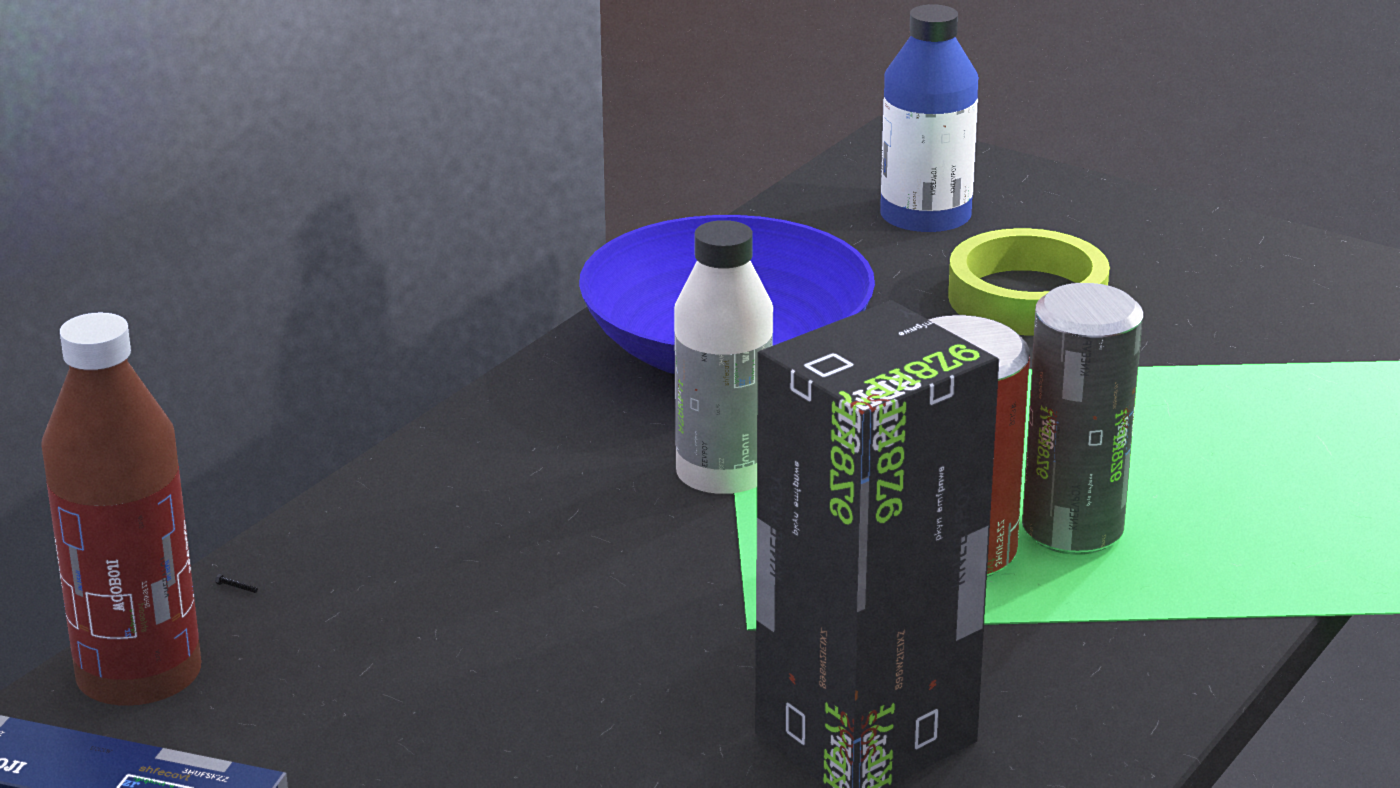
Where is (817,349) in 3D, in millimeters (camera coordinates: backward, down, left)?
(-1147, -19, -50)

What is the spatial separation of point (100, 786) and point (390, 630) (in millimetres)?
206

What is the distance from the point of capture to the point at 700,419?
1413 mm

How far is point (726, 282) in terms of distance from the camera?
138.1 cm

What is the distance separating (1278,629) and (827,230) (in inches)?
19.45

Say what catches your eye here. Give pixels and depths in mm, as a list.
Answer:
- can [1081,417]: 1334 mm
- bottle [929,127]: 1674 mm

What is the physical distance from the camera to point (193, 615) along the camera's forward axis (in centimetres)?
127.8

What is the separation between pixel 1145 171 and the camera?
358.7 centimetres

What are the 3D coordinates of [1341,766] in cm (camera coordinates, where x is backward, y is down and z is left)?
(-245.6, 34.2, -58.8)

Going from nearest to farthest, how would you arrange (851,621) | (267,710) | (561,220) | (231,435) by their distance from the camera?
(851,621), (267,710), (231,435), (561,220)

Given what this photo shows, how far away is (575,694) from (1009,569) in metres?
0.24

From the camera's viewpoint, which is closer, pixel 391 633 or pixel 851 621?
pixel 851 621

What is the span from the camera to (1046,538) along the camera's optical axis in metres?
1.38

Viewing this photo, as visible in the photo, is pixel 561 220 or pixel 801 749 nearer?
pixel 801 749

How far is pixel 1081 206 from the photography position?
174.2 centimetres

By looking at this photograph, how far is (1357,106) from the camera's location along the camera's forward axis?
3.77m

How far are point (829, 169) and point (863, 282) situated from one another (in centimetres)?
24.8

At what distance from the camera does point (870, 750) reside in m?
1.19
